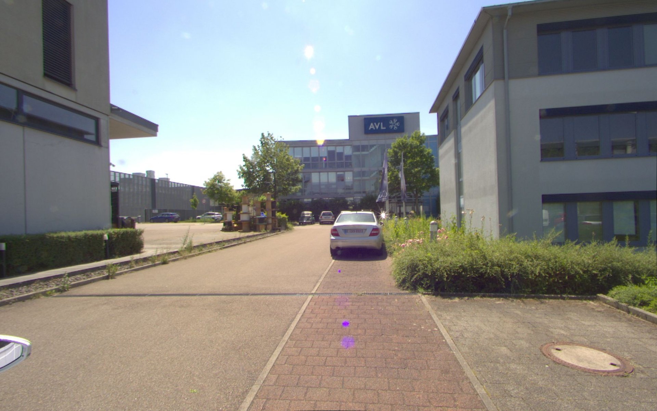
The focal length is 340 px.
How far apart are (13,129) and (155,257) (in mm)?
4750

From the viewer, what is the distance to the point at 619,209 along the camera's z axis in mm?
12823

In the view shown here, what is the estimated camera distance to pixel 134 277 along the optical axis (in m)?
8.20

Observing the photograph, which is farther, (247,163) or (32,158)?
(247,163)

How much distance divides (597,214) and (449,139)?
10742mm

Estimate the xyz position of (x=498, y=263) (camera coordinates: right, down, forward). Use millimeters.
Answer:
(2987, 866, 5904)

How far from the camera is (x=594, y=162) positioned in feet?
41.8

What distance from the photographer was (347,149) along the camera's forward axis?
160ft

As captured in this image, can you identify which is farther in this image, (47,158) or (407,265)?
(47,158)

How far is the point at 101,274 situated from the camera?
8.21 metres

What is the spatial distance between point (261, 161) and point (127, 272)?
3022cm

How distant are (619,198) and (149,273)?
16131 mm

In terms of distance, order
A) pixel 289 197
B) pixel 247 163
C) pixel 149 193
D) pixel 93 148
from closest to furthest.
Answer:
pixel 93 148 → pixel 247 163 → pixel 289 197 → pixel 149 193

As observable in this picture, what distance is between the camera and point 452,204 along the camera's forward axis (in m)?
22.2

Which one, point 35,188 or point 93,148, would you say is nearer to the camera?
point 35,188

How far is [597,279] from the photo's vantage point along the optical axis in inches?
225

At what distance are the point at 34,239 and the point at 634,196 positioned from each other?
19.0 meters

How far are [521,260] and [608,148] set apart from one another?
10453mm

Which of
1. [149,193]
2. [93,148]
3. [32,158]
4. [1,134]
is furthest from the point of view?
[149,193]

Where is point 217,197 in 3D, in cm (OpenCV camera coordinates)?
(-1525, -188, 4608)

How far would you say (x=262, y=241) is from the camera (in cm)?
1821

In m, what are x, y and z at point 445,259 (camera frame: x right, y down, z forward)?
(2.11, 0.83, 6.08)

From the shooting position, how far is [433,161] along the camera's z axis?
39.5m
